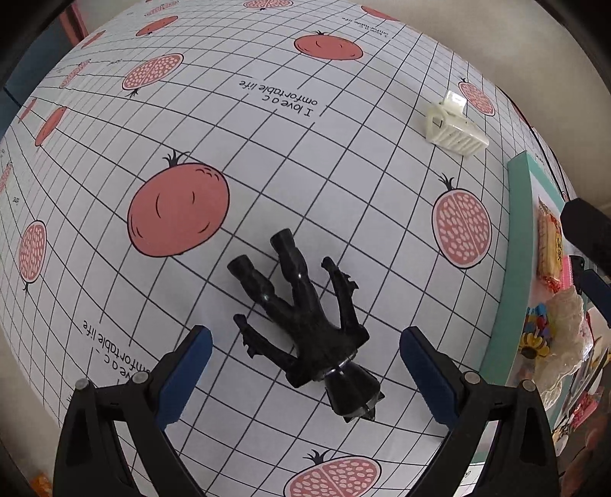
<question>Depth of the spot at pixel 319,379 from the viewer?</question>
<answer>9.9 cm.</answer>
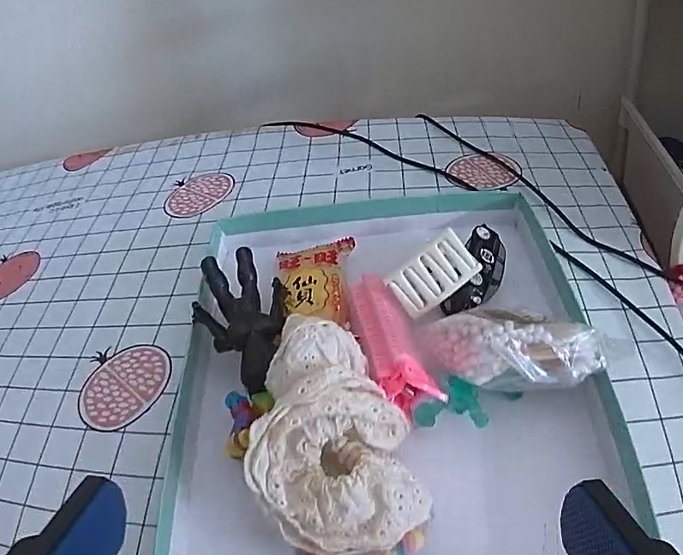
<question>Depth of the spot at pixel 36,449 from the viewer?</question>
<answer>28.8 cm.</answer>
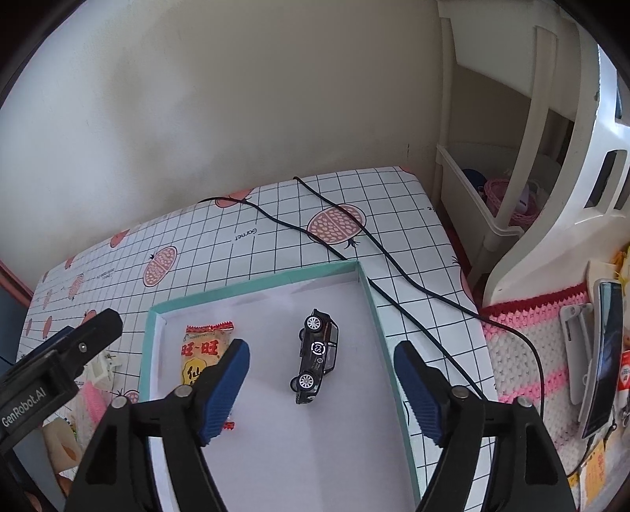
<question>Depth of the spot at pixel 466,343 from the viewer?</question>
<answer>18.0 cm.</answer>
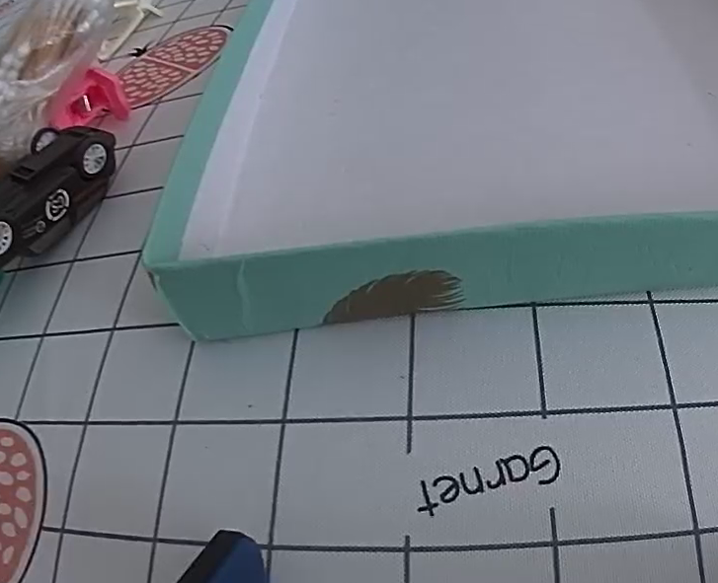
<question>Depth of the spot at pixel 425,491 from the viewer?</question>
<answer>12.0 cm.</answer>
